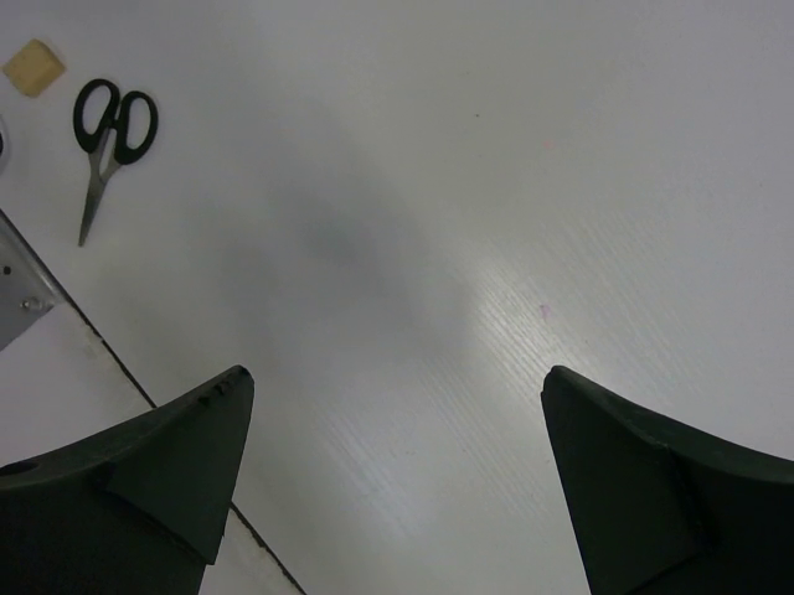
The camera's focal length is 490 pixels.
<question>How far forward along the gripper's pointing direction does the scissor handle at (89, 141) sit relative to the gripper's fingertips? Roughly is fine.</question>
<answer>0.23 metres</answer>
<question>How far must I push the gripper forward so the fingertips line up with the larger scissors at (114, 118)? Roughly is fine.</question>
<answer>0.24 metres</answer>
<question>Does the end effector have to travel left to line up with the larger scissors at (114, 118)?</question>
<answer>yes</answer>
